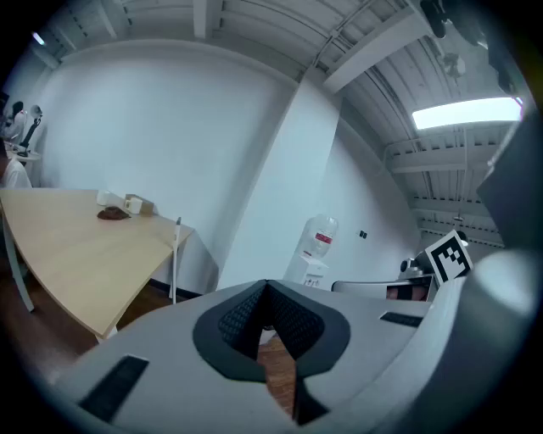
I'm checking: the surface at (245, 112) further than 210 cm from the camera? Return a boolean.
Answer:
False
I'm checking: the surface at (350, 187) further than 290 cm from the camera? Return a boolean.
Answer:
False
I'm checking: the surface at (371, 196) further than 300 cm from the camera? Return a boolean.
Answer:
False
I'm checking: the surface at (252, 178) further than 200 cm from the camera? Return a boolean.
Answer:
False
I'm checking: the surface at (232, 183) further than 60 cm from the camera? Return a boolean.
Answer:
True
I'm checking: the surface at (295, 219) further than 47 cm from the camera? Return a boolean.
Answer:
True
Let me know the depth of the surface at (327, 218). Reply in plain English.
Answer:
I'd say 126.6 cm.
